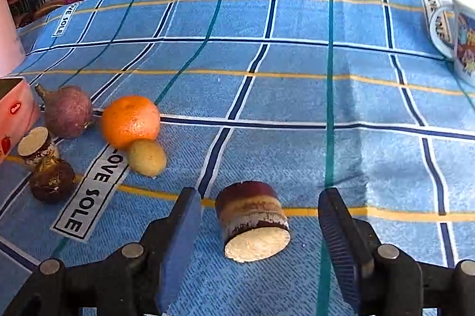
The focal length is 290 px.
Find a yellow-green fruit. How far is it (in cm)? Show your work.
Pixel: (147, 159)
Edges: (146, 139), (146, 176)
Span in pixels = 176 - 139 = 37 px
Physical span ~ 2.4 cm
Depth = focal length * physical span / span in pixels = 290 * 2.4 / 37 = 18.8 cm
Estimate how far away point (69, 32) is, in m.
0.42
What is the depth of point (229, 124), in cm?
23.1
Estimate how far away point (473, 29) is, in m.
0.23
